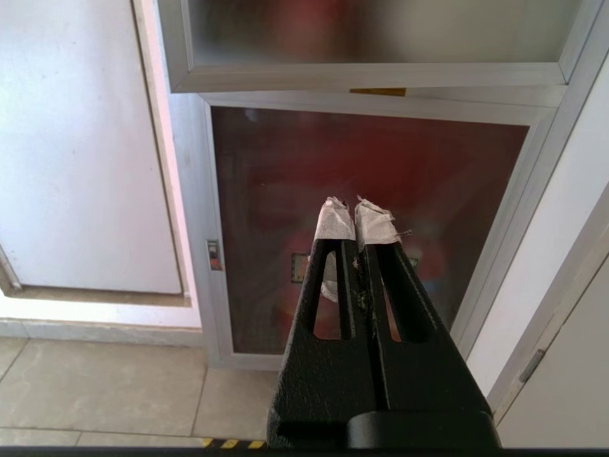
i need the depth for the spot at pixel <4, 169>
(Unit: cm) Roughly 106.4 cm.
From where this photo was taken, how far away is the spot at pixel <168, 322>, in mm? Roughly 1351 mm.
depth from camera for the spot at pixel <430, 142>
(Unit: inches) Roughly 28.8 in.
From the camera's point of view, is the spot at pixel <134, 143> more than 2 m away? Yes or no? No.
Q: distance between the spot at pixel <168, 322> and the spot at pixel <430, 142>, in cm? Roughly 102.3 cm.
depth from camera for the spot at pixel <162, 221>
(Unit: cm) Roughly 114.5 cm.
